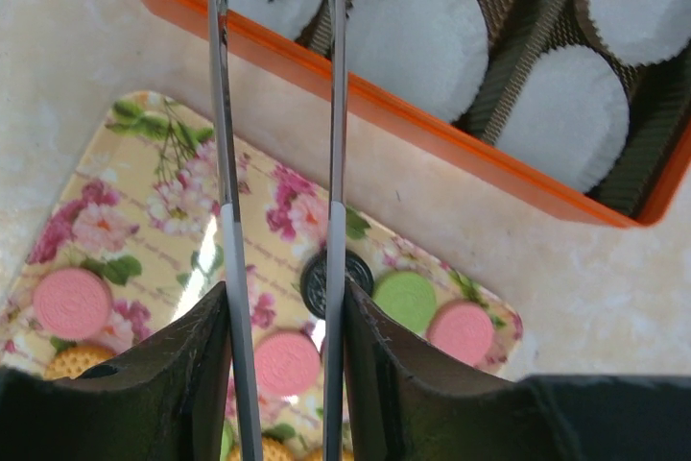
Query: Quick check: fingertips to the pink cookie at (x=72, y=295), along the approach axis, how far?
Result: 5 cm.
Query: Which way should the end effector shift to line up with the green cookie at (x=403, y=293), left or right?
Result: Right.
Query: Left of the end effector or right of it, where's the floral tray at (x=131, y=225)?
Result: Left.
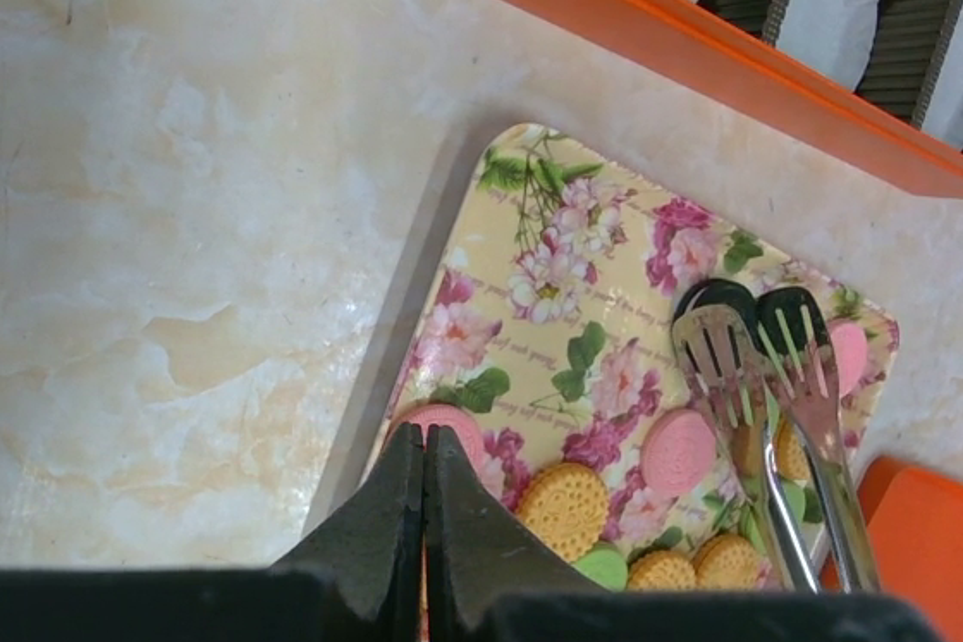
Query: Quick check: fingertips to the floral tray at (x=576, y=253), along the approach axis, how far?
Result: 15 cm.
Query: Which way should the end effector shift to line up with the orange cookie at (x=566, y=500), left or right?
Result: Right.
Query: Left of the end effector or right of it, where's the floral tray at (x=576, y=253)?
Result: Right.
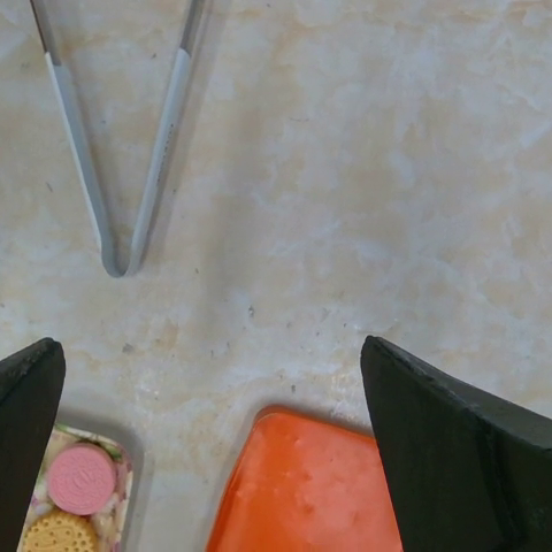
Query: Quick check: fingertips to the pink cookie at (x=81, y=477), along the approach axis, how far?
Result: 3 cm.
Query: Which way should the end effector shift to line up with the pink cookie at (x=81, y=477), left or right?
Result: Left.
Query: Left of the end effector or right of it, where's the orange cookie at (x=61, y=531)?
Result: Left.
